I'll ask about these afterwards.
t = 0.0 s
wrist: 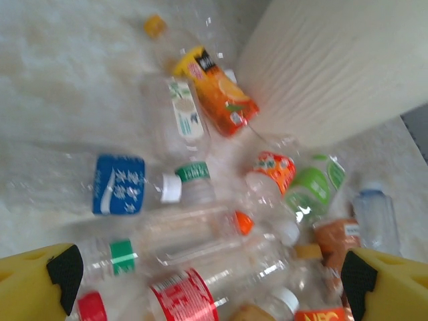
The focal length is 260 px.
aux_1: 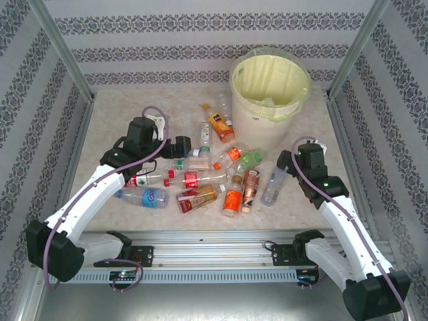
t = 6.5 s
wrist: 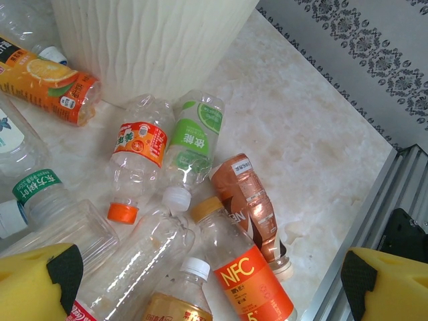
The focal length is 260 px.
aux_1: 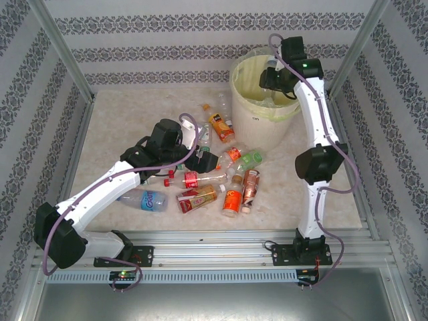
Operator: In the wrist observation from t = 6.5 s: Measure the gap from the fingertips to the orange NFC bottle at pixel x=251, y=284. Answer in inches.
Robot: 8.0 in away.
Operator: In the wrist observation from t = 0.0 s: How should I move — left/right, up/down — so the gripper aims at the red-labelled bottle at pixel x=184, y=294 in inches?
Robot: Shift it 1.0 in left and 5.5 in down.
